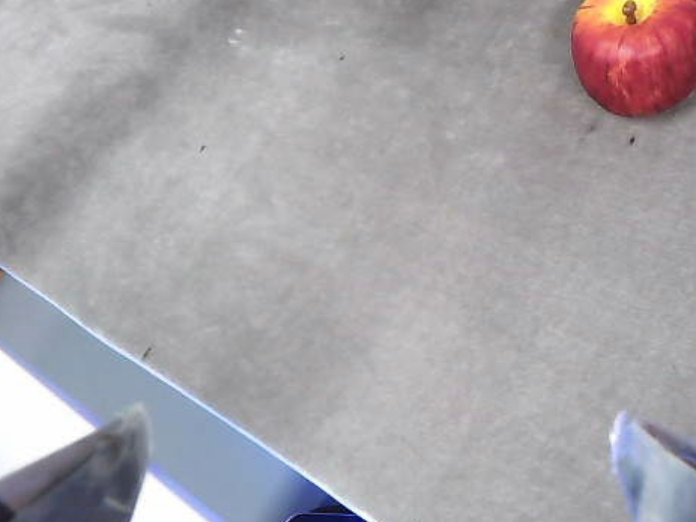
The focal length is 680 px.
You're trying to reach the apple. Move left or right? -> From what I can see, right.
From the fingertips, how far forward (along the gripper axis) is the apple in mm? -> I'd say 251mm.
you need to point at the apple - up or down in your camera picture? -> Up, toward the apple.
